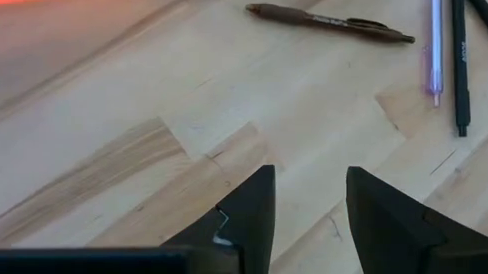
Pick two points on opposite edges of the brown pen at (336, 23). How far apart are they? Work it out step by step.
True size ≈ 14.7 cm
Edges: (245, 6), (414, 38)
Size in the image = √((414 - 245)² + (38 - 6)²) = 172 px
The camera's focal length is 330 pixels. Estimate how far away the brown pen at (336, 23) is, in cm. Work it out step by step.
Depth = focal length · true size / size in the image = 330 · 14.7 / 172 = 28.2 cm
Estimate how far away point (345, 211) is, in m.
0.24
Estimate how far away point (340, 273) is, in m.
0.23
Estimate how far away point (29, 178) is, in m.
0.20
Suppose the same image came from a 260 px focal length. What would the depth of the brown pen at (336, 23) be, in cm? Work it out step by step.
Depth = focal length · true size / size in the image = 260 · 14.7 / 172 = 22.2 cm
